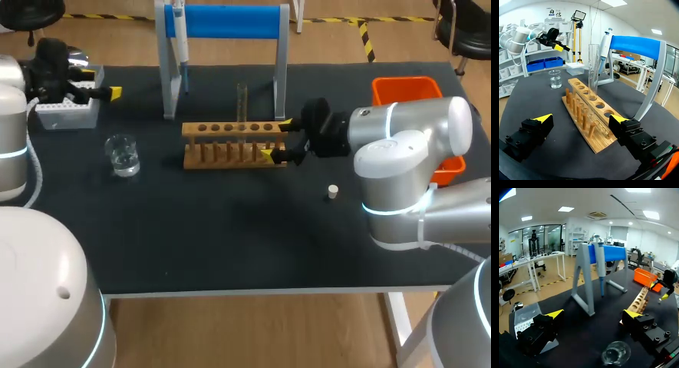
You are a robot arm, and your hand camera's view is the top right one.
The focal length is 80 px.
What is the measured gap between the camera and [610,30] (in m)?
0.268

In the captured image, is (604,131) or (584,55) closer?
(604,131)

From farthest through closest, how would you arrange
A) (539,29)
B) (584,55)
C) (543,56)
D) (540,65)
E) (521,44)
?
(584,55) > (543,56) > (540,65) > (539,29) > (521,44)

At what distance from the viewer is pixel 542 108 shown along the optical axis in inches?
10.00

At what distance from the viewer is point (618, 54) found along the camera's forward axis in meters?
2.017

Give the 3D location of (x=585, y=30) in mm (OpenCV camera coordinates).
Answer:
(-78, -1874, 1987)

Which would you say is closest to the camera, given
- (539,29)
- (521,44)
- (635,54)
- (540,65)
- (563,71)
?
(521,44)

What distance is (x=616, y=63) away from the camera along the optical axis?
3.143 metres

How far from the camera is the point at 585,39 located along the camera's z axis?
215.8cm

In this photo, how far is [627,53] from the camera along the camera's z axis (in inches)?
104.81

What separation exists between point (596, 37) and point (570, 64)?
7.836 ft

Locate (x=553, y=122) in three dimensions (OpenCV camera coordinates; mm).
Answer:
(-107, 102, 213)

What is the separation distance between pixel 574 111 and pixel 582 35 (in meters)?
2.517

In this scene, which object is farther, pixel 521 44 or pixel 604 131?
pixel 521 44

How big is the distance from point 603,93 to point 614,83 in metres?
0.149

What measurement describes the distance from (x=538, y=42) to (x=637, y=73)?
4.075 m

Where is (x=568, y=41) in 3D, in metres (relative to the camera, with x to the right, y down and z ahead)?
(-0.520, -1.272, 1.738)

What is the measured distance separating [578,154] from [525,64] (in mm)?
1864

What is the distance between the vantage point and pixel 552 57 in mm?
1953

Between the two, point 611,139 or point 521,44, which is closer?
point 611,139

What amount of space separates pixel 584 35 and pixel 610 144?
8.713ft

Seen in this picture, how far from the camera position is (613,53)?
79.62 inches

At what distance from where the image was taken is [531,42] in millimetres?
1039
